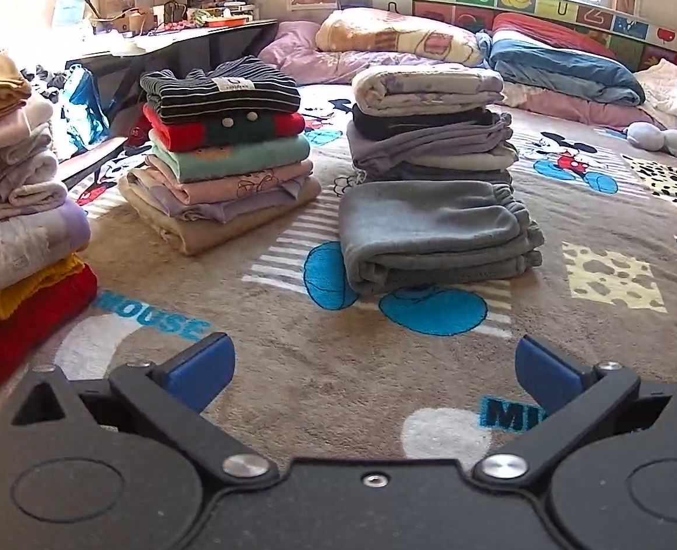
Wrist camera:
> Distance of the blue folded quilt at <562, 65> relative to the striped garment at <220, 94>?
Approximately 46.8 inches.
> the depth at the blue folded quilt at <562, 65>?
Approximately 45.7 inches.
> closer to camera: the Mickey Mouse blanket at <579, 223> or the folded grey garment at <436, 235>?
The folded grey garment.
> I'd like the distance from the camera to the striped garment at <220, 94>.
Approximately 19.1 inches.
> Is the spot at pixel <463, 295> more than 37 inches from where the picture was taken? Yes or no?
No.
